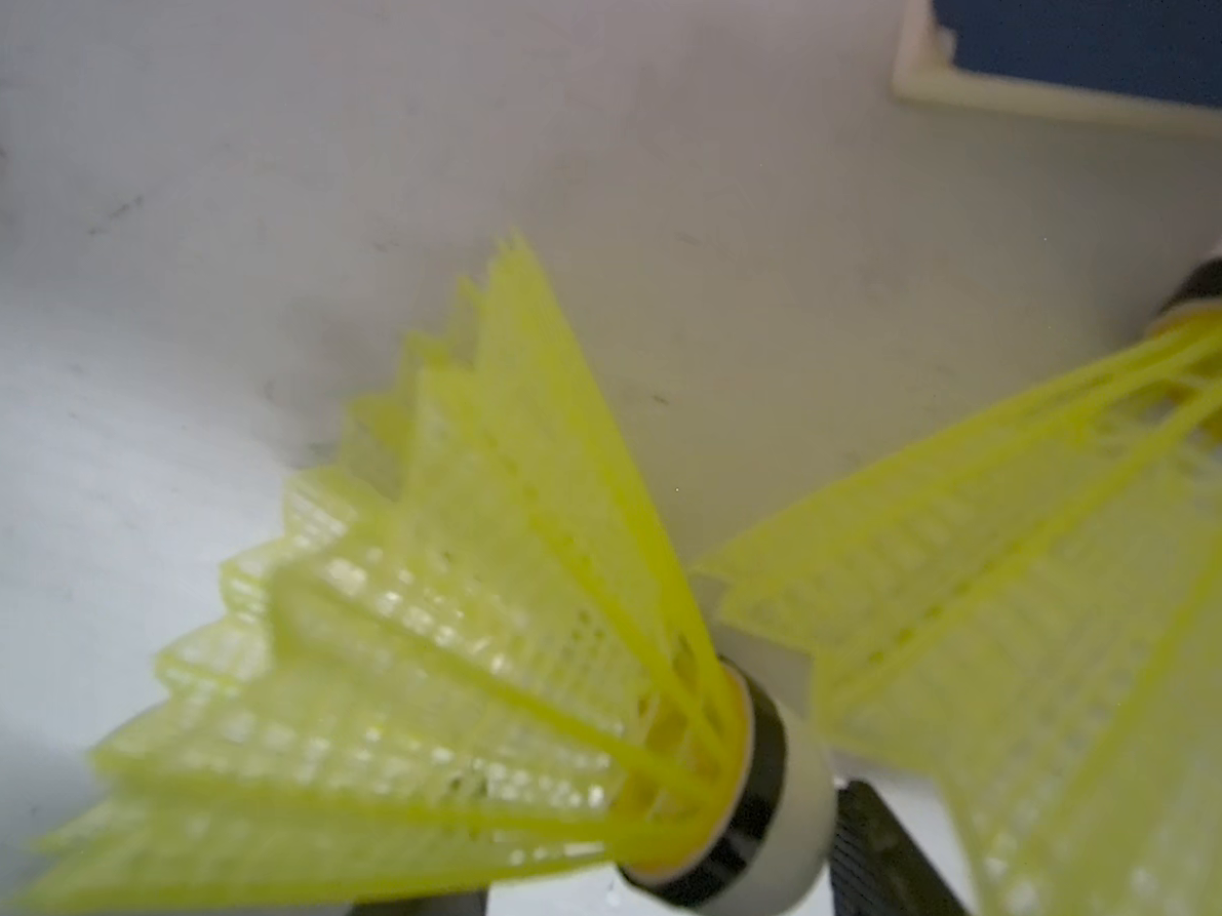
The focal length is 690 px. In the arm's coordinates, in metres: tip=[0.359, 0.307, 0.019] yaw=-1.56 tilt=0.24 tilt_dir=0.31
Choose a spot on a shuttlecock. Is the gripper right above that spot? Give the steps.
Shuttlecock: pixel (504, 761)
Spot straight below the gripper: (649, 766)
Offset right in the picture ≈ -0.013 m
Offset up in the picture ≈ 0.024 m
Picture right, in the arm's axes = (cos(yaw), sin(yaw)) = (cos(-1.56), sin(-1.56)) = (0.011, -1.000)
Picture up, in the arm's axes = (-sin(yaw), cos(yaw)) = (1.000, 0.011)
Move = offset right × picture right + offset up × picture up = -0.013 × (0.011, -1.000) + 0.024 × (1.000, 0.011) = (0.024, 0.013) m
Goal = tip + move = (0.359, 0.307) + (0.024, 0.013) = (0.383, 0.320) m
Length of the move = √(0.024² + 0.013²) = 0.027 m
Lined up (within 0.02 m)? 0.027 ≥ 0.02, so no
